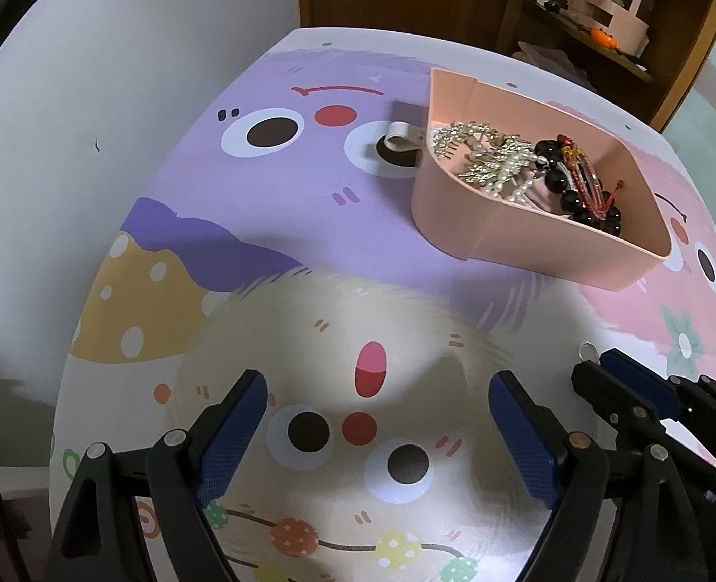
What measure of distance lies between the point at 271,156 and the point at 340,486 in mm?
203

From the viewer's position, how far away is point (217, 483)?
69 mm

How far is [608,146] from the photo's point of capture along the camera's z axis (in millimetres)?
178

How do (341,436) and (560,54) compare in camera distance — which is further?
(560,54)

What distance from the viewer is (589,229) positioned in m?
0.119

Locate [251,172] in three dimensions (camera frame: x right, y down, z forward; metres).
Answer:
(-0.072, -0.079, 0.191)

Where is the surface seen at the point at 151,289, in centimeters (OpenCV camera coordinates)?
(-12.0, -0.1, 15.3)

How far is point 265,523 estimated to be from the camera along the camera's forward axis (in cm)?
10.5

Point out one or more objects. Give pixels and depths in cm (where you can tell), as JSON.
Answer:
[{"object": "tray", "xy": [478, 232], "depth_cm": 14.2}, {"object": "pink carrier", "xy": [620, 4]}, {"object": "dark card", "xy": [410, 112], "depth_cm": 22.7}]

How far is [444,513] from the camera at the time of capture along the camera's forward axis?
10.8cm

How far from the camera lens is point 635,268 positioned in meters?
0.131

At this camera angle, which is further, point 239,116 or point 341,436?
point 239,116

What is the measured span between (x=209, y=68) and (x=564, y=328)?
99.8cm

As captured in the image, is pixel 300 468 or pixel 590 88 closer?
pixel 300 468

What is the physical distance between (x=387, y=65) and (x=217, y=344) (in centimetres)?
31.3

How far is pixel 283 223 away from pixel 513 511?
0.194 metres

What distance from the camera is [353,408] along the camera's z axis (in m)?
0.130

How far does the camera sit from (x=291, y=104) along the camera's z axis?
23.0 centimetres
